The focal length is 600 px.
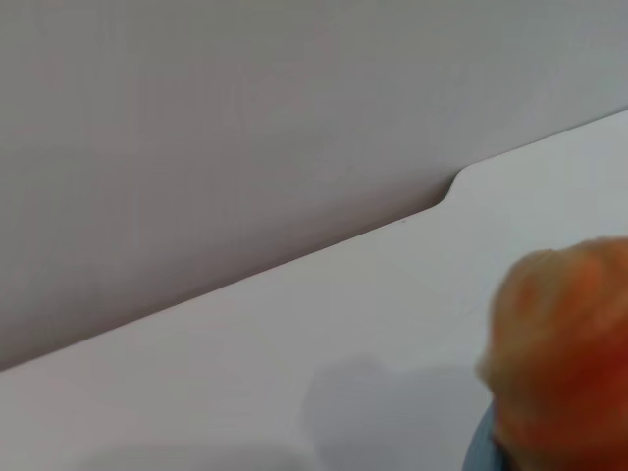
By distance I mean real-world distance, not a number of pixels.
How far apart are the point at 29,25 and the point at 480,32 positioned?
24.4cm

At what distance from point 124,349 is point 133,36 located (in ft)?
0.504

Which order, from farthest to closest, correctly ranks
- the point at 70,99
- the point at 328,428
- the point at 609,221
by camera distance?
the point at 609,221, the point at 328,428, the point at 70,99

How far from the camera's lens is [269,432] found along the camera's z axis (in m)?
0.282

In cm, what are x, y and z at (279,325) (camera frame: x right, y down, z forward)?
(-1.5, 4.8, 32.6)

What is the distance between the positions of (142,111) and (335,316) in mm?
152

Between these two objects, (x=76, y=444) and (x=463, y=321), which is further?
(x=463, y=321)

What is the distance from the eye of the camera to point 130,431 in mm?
274

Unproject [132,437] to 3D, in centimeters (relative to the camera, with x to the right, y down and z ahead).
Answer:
(-7.9, 9.0, 27.3)

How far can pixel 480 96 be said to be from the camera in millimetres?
393

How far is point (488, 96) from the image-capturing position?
0.398m

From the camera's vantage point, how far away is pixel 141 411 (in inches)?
11.09

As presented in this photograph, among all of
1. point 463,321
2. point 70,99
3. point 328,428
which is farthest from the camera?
point 463,321

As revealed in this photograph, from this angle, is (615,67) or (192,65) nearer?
(192,65)

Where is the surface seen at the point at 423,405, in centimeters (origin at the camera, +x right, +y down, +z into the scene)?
(5.8, 8.5, 30.3)

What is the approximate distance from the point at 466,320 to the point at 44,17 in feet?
0.852

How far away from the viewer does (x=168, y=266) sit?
337 millimetres

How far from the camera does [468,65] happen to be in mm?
364

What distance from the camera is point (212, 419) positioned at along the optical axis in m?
0.283

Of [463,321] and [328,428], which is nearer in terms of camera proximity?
[328,428]

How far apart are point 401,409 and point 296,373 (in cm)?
5.5

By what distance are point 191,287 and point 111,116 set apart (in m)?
0.135

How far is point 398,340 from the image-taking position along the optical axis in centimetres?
32.9
